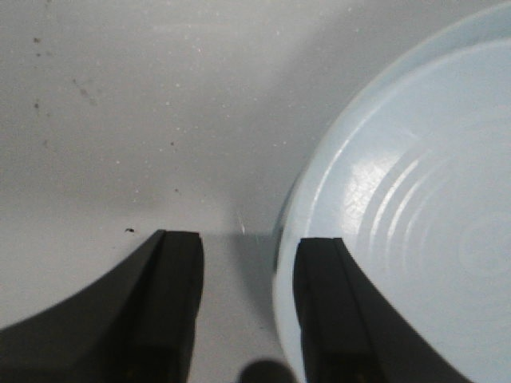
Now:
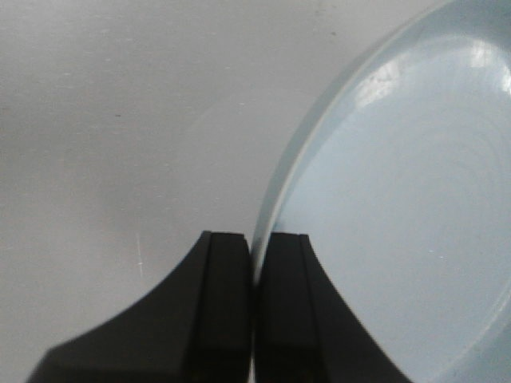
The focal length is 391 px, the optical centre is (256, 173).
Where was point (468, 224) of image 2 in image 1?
out of view
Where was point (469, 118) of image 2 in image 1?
out of view
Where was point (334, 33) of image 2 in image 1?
out of view
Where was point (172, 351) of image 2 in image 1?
on the gripper
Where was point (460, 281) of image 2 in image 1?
out of view
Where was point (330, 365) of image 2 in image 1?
on the gripper
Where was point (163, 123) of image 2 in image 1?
out of view
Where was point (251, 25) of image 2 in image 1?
out of view
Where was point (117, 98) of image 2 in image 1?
out of view
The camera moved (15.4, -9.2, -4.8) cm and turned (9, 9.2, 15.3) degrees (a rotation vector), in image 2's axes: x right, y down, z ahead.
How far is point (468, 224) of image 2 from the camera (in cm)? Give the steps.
In image 1: out of view, so can't triangulate
Depth by eye ≈ 16.0 cm
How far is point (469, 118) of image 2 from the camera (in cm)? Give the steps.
In image 1: out of view, so can't triangulate
Depth by eye ≈ 14.8 cm
